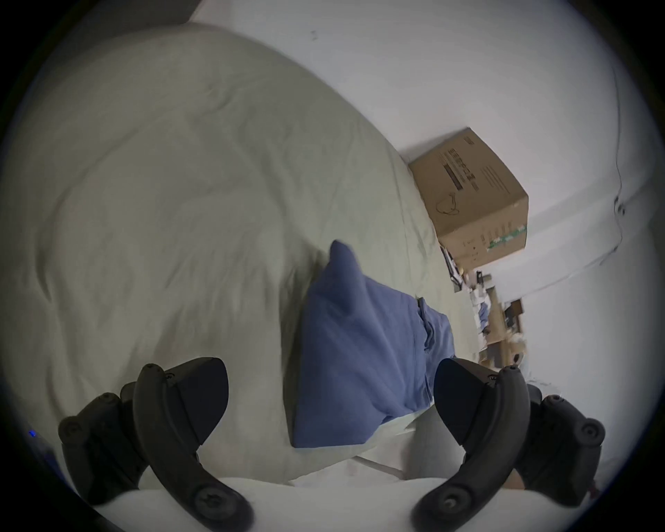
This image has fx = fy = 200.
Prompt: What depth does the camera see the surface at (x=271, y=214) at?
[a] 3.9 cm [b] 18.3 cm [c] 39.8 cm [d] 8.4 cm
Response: b

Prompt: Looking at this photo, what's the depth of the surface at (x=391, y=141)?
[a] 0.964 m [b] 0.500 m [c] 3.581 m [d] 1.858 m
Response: a

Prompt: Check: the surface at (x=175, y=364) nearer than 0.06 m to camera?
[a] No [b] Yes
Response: a

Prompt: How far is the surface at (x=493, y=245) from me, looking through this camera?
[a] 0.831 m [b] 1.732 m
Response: a

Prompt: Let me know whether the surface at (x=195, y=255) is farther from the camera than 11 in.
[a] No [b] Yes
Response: a

